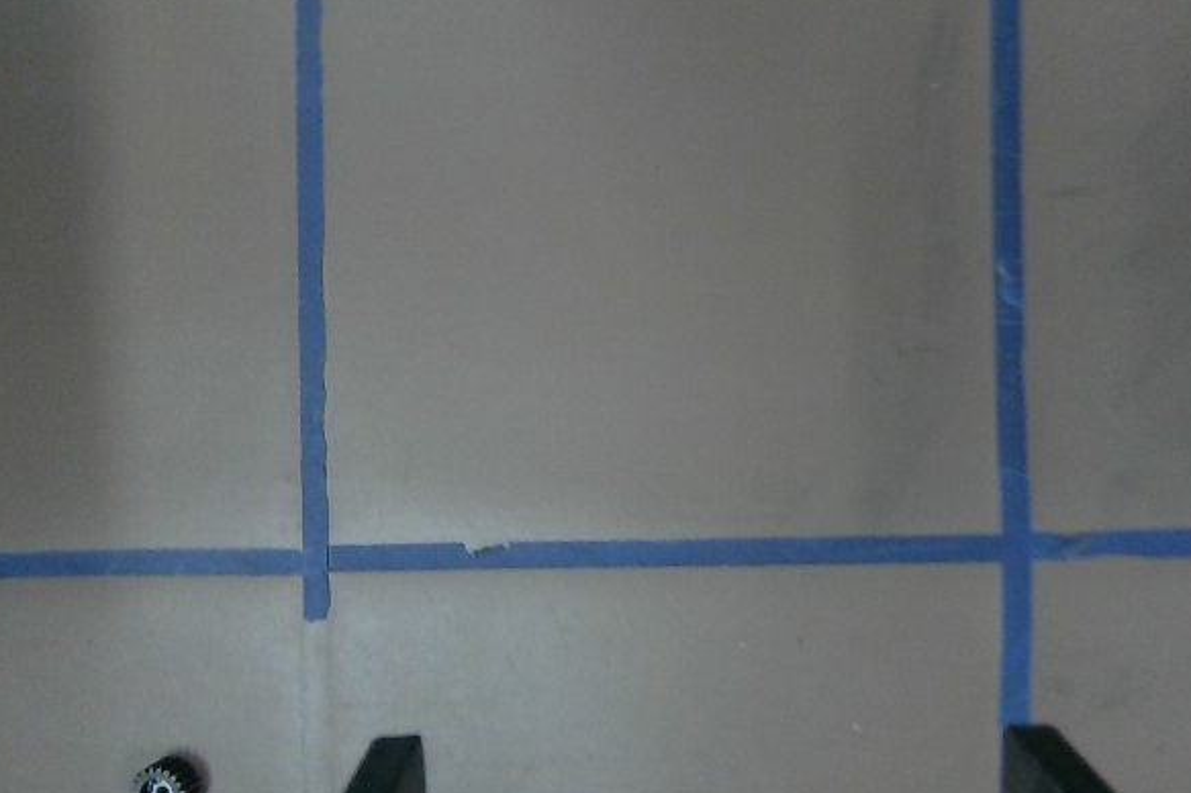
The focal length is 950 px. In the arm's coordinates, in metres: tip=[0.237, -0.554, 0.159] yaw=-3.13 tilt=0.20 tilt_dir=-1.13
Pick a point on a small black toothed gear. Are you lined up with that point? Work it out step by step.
Small black toothed gear: at (168, 787)
Where the gripper would land: (716, 608)
Gap right in the picture ~ -0.201 m
Gap up in the picture ~ -0.063 m
Picture right, in the arm's axes = (cos(yaw), sin(yaw)) = (cos(-3.13), sin(-3.13)) = (-1.000, -0.012)
Picture up, in the arm's axes = (-sin(yaw), cos(yaw)) = (0.012, -1.000)
Move = gap right * picture right + gap up * picture up = -0.201 * (-1.000, -0.012) + (-0.063) * (0.012, -1.000) = (0.200, 0.065) m
New position = tip + move = (0.237, -0.554) + (0.200, 0.065) = (0.437, -0.489) m
Distance to move = sqrt(0.200**2 + 0.065**2) = 0.210 m
Lined up (within 0.02 m)? 0.210 >= 0.02, so no
